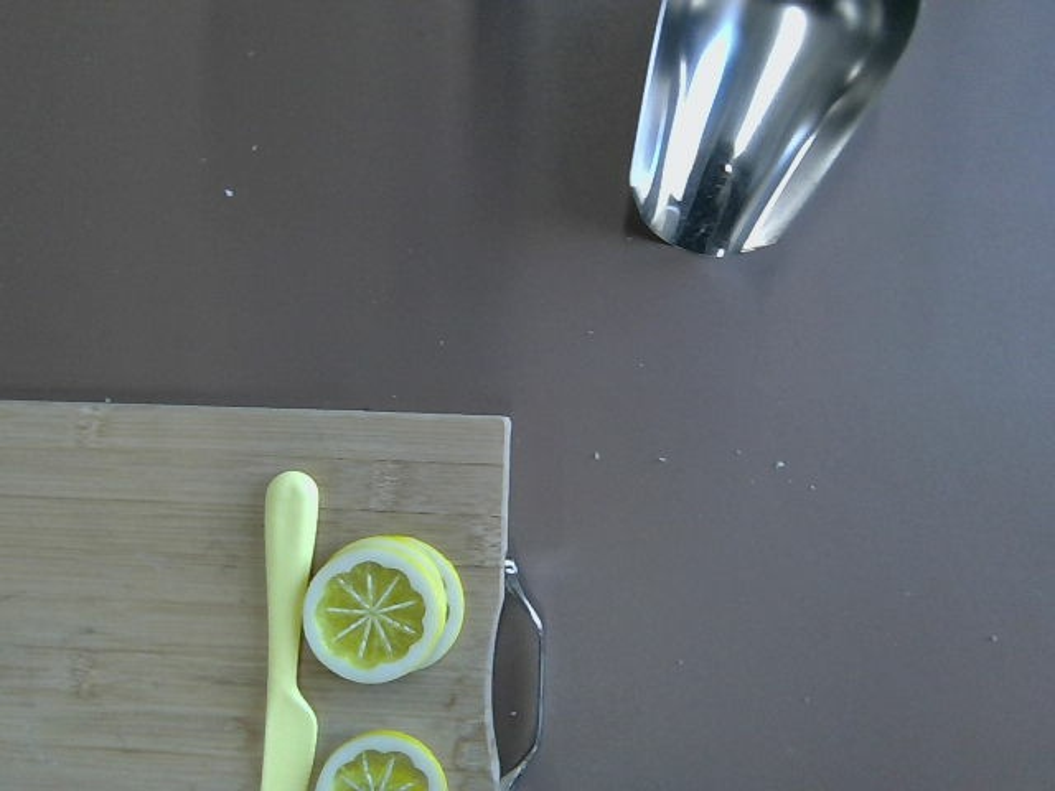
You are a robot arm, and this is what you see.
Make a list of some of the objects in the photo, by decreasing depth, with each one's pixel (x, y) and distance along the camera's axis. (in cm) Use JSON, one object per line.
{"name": "wooden cutting board", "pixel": [134, 636], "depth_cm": 33.8}
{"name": "lemon slice", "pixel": [452, 582], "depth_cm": 32.7}
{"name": "yellow knife", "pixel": [290, 498], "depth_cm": 32.4}
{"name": "lemon slice", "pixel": [376, 612], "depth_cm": 32.1}
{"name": "metal cup", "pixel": [747, 104], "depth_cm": 31.4}

